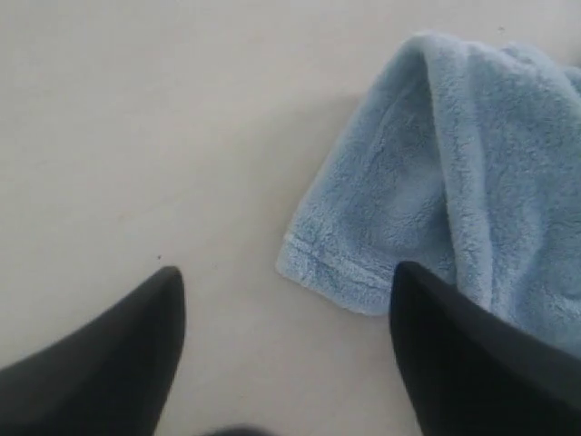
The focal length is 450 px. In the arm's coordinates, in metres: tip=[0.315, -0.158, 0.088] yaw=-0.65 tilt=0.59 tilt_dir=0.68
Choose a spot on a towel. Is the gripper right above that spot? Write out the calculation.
Towel: pixel (450, 174)
Going straight down, the gripper lands at: (257, 306)
Gap right in the image: about 0.092 m
Gap up in the image: about 0.065 m
Image right, in the arm's axes = (cos(yaw), sin(yaw)) = (cos(-0.65), sin(-0.65)) = (0.796, -0.605)
Image up, in the arm's axes = (-sin(yaw), cos(yaw)) = (0.605, 0.796)
Move = gap right * image right + gap up * image up = 0.092 * (0.796, -0.605) + 0.065 * (0.605, 0.796) = (0.113, -0.004) m
New position = tip + move = (0.315, -0.158) + (0.113, -0.004) = (0.428, -0.162) m
Length of the move = sqrt(0.113^2 + (-0.004)^2) = 0.113 m
Lined up (within 0.02 m)? 0.113 >= 0.02, so no
